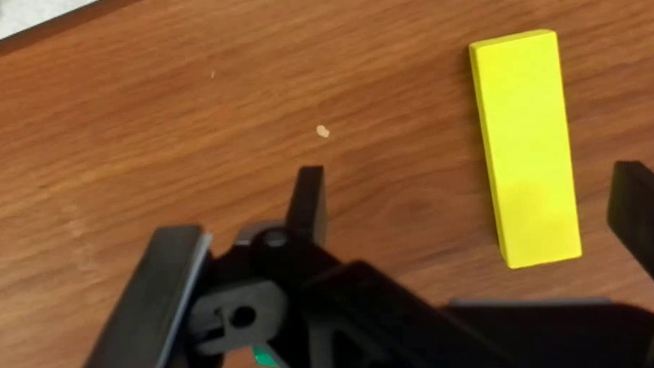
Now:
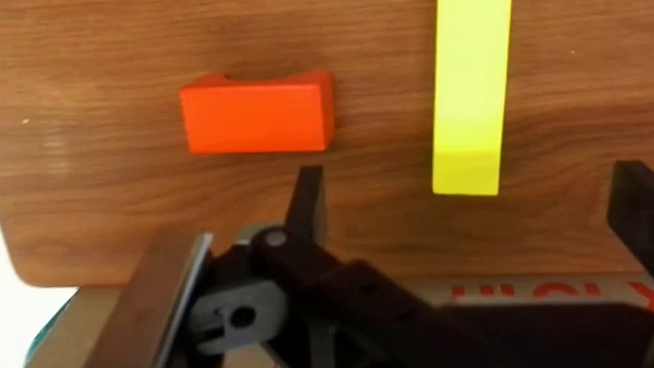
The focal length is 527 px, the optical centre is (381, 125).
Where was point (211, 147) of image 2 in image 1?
out of view
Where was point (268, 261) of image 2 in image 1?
on the gripper
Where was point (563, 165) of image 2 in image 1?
out of view
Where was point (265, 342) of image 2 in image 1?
on the gripper
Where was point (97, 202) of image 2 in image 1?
out of view
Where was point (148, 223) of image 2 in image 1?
out of view
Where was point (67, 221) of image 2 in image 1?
out of view
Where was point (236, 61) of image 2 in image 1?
out of view
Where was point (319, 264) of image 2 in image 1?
on the gripper
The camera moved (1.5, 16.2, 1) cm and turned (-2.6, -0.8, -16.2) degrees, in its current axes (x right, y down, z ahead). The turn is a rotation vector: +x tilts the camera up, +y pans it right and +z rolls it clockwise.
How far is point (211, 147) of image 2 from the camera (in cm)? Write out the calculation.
Match in image 1: out of view, so can't triangulate
Estimated depth ≈ 23.4 cm
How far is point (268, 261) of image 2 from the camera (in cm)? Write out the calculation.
Match in image 1: it moves with the camera, so can't triangulate
Estimated depth ≈ 10.7 cm
